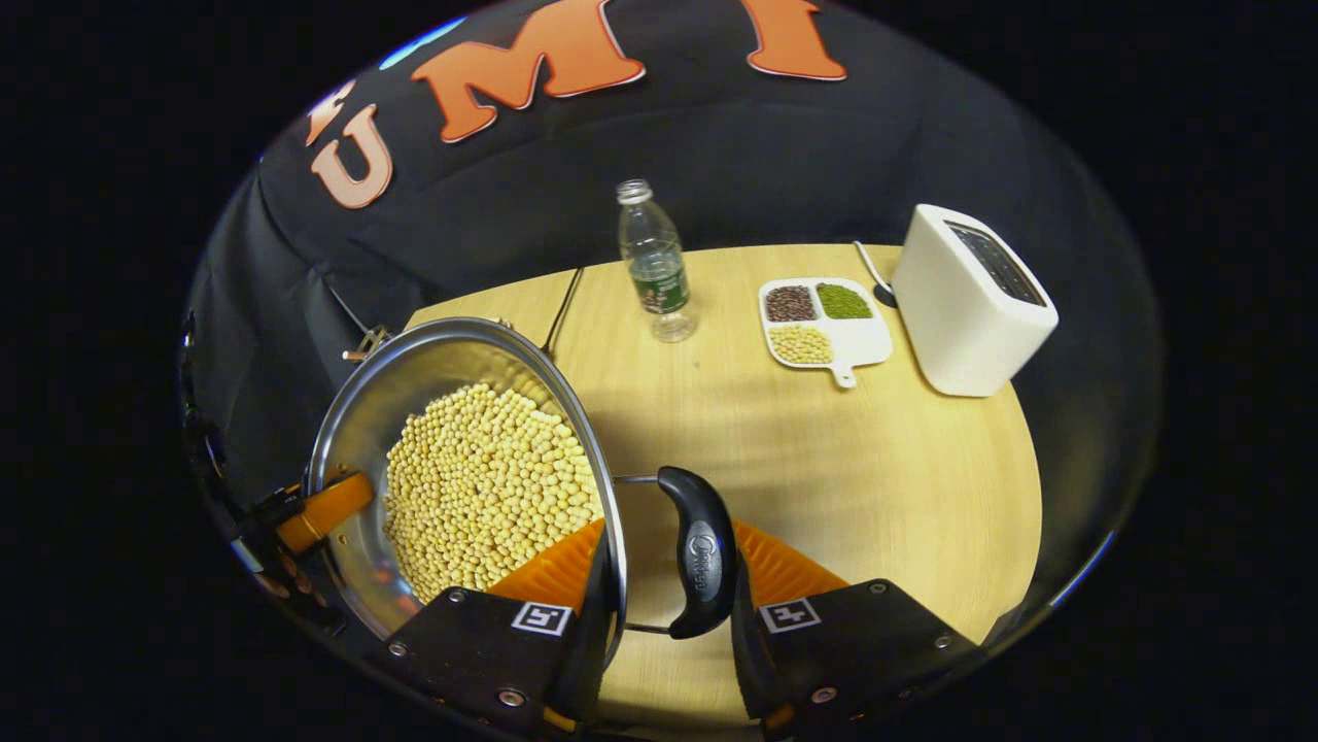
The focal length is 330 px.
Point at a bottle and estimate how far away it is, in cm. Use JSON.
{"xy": [647, 233], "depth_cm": 28.4}
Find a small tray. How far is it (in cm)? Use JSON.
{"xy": [858, 336], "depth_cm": 33.3}
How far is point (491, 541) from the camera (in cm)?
16.5
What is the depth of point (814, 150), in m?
0.36
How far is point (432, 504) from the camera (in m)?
0.18
